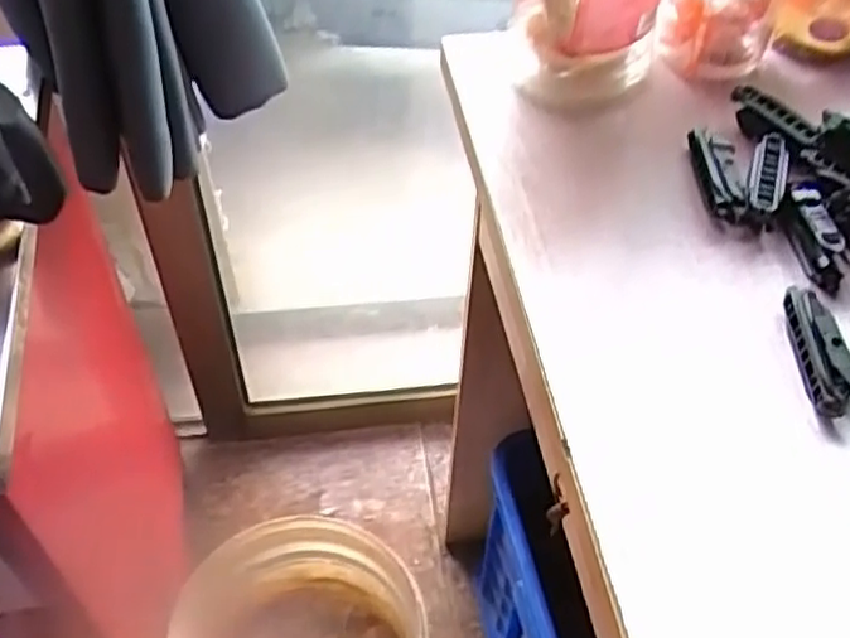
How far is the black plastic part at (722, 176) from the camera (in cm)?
52.8
